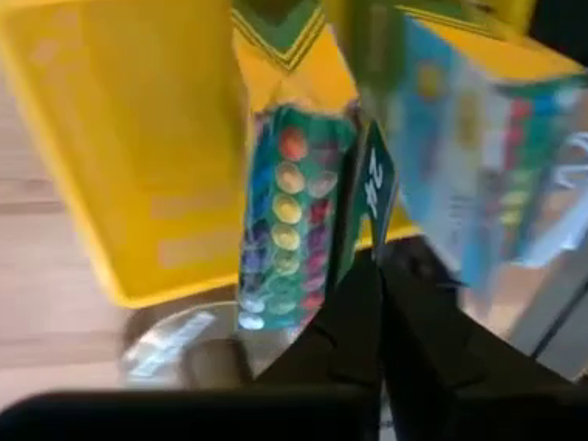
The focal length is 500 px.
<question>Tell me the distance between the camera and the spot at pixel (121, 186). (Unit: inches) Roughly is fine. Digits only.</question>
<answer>8</answer>
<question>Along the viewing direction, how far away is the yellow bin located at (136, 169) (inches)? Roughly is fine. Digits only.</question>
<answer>8</answer>
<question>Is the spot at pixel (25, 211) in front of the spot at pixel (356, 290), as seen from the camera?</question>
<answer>no</answer>
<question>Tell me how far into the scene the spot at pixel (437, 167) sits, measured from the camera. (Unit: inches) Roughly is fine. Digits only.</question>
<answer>6</answer>
